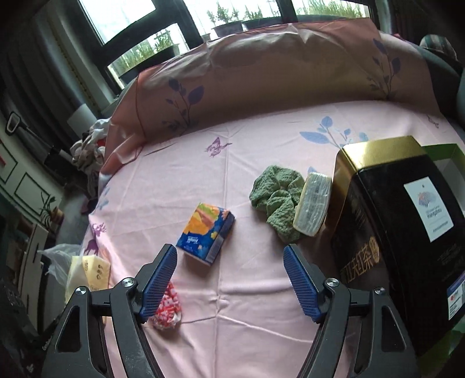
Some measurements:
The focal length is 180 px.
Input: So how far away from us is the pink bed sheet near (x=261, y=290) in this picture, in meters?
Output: Roughly 0.184 m
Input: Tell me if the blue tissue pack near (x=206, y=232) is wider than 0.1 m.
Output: No
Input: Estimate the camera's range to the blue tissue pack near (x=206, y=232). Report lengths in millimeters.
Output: Roughly 222 mm
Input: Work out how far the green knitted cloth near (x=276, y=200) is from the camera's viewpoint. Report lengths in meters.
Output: Roughly 0.216 m
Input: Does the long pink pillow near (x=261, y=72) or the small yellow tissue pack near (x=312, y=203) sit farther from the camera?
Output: The long pink pillow
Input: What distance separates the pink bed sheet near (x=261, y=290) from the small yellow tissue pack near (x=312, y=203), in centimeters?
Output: Roughly 11.5 cm
